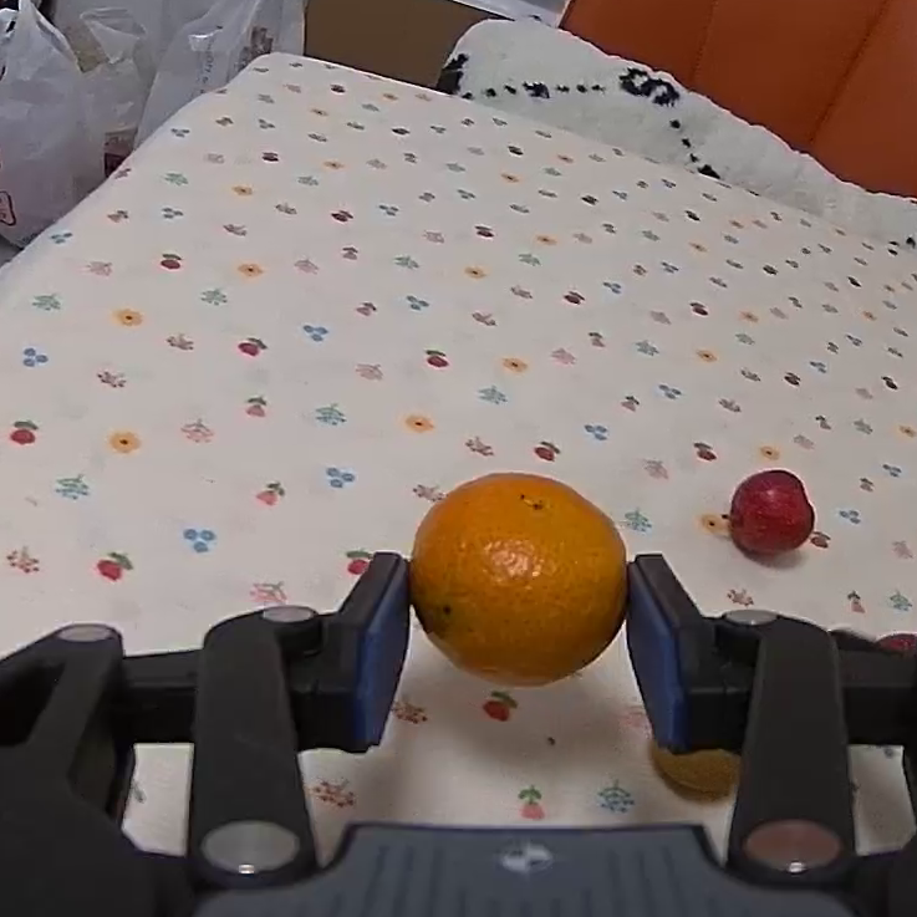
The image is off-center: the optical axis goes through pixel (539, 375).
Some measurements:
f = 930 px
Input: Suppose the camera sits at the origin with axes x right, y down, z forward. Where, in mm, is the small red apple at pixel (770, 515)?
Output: (68, 43, 246)
